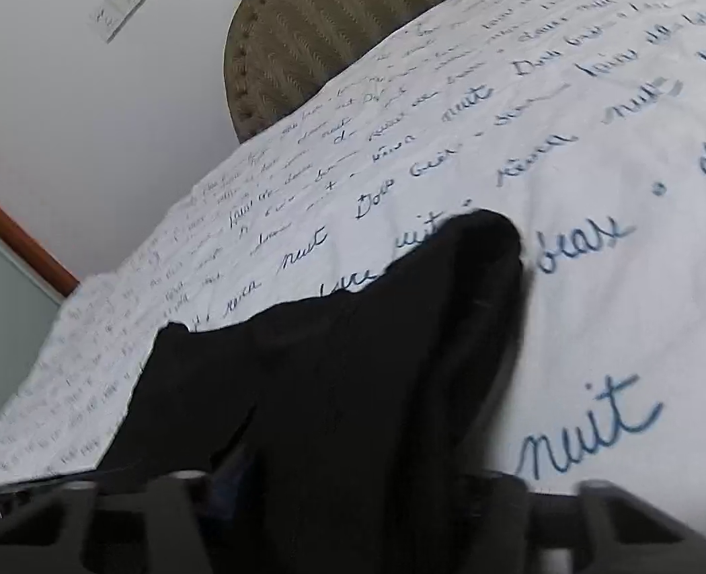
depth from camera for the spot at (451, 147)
278 mm.
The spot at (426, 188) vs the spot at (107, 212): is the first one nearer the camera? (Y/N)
Y.
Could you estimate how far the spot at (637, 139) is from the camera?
165 mm.
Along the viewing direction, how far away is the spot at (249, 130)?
1145 mm.
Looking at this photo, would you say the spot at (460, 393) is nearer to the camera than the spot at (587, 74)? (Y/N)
Y.
